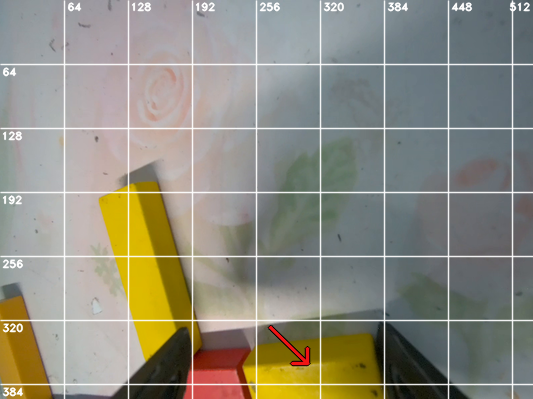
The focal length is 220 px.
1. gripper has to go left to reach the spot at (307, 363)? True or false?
False
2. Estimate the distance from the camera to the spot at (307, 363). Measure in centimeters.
About 9.2cm
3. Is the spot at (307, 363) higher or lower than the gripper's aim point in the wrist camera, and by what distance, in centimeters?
Down: 0.8cm
